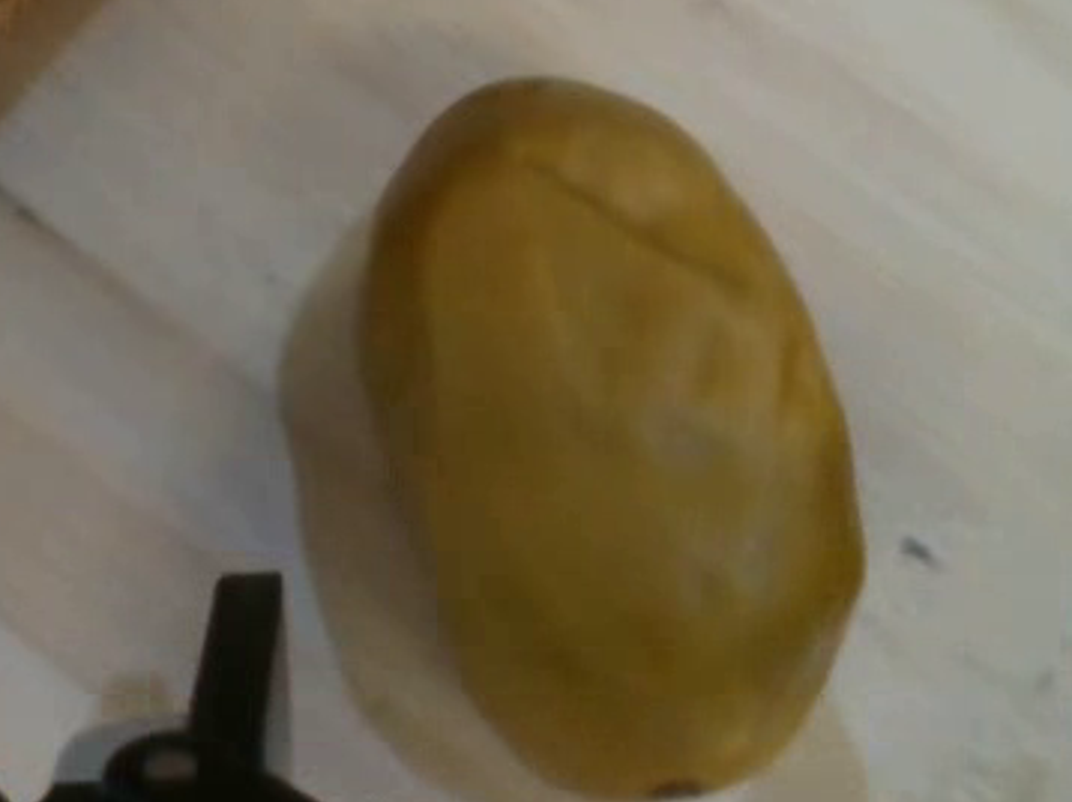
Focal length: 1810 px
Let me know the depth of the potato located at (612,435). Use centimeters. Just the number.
20.1
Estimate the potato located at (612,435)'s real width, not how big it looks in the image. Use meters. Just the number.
0.053
